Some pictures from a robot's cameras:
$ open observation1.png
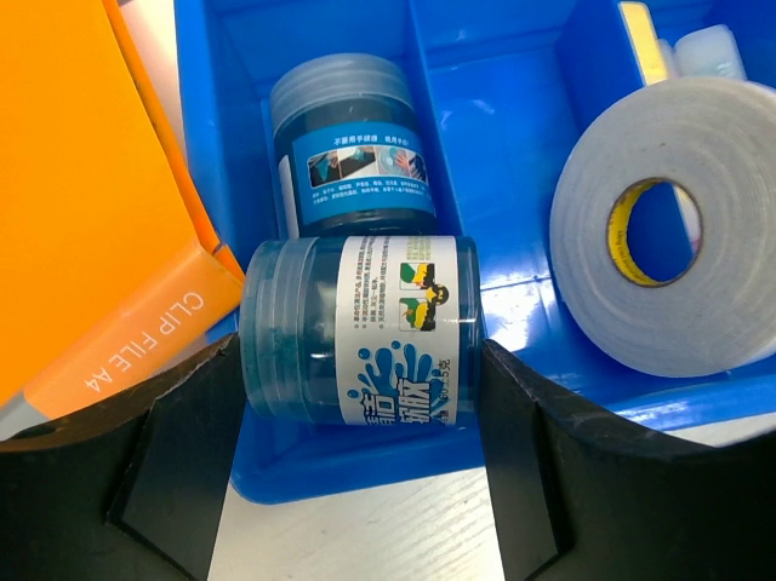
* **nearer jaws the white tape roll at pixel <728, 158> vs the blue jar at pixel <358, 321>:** The blue jar.
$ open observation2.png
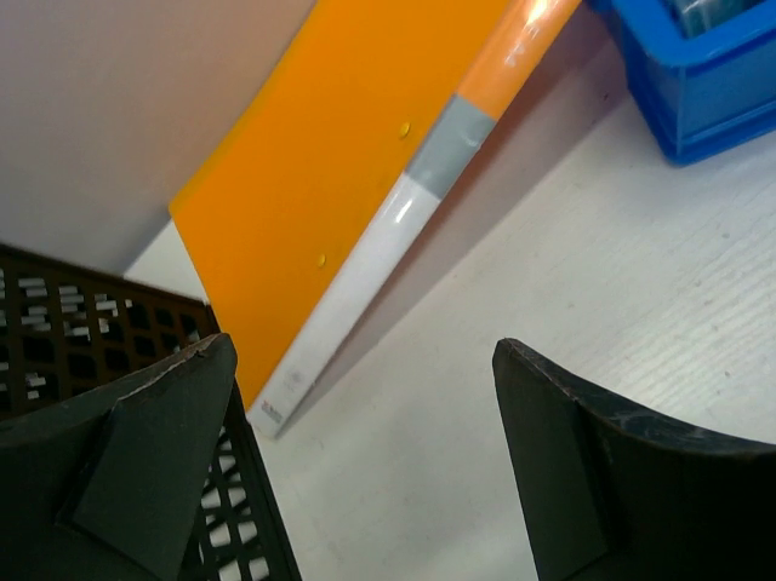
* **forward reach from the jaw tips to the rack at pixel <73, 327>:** 71 mm.
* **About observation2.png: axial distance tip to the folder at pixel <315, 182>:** 157 mm.
